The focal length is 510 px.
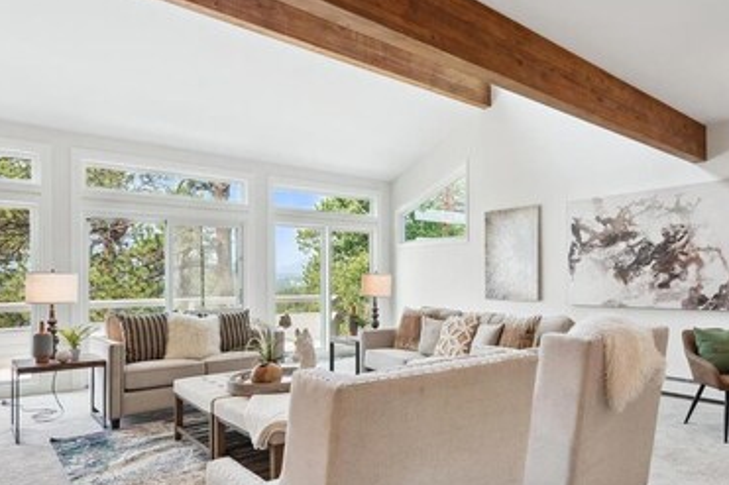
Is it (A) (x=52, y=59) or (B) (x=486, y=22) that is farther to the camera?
(A) (x=52, y=59)

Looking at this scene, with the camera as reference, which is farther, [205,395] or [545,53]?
[205,395]

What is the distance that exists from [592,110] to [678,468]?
233 centimetres

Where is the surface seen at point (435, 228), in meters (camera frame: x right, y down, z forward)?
(1.05, -0.18, 7.14)

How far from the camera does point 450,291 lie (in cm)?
675

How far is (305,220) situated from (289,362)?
119 inches

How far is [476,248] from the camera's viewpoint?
6.43 m

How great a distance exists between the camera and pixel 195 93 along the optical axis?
17.7 feet

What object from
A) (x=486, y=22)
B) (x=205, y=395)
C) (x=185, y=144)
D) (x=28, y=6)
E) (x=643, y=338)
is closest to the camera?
(x=643, y=338)

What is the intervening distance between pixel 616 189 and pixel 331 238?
13.1 ft

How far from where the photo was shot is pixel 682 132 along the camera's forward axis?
3.97 metres

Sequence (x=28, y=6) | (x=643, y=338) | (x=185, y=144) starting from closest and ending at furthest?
1. (x=643, y=338)
2. (x=28, y=6)
3. (x=185, y=144)

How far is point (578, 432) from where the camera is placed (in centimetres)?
175

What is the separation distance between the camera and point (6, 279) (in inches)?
219

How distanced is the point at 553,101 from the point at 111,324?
3.98 metres

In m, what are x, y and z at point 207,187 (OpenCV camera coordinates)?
(-1.80, -0.63, 6.60)

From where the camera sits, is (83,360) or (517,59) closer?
(517,59)

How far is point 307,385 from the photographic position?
3.76 feet

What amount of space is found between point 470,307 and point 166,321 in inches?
138

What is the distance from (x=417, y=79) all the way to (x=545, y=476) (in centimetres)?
432

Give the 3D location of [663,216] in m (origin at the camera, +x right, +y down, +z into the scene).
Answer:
(2.83, -0.24, 4.41)

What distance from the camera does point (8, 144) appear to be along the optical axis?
5.56m

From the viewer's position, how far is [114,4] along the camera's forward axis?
4.28 meters
